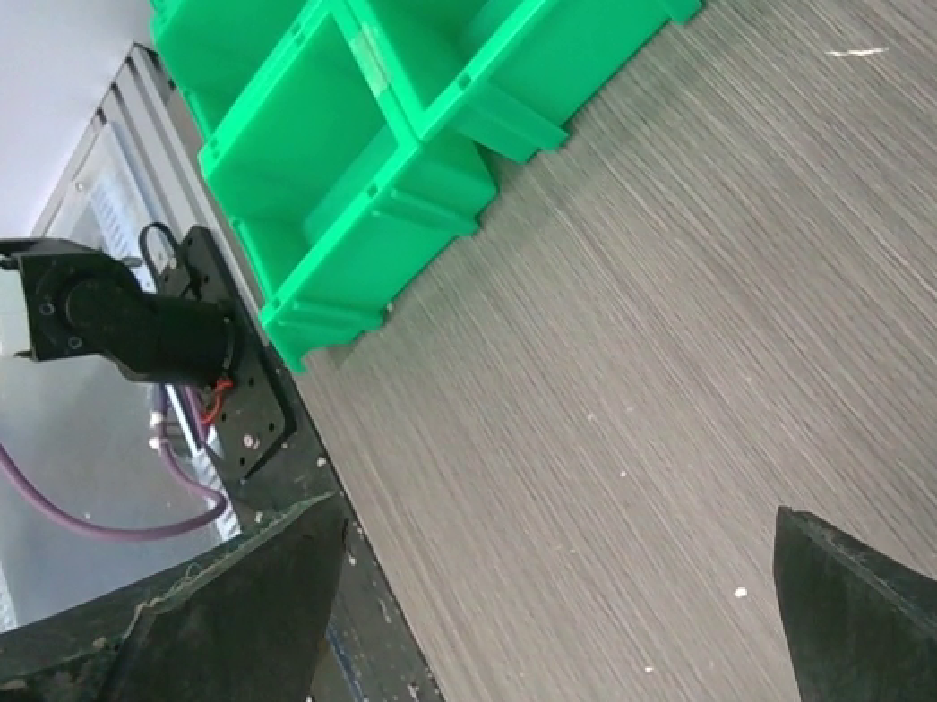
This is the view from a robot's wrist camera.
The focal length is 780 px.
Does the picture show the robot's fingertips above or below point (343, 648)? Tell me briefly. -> In the picture, the robot's fingertips are above point (343, 648).
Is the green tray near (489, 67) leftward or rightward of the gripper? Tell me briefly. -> Measured against the claw, the green tray near (489, 67) lies left.
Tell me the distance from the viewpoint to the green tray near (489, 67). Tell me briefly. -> The distance from the camera to the green tray near (489, 67) is 34.4 centimetres.
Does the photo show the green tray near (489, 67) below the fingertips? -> No.
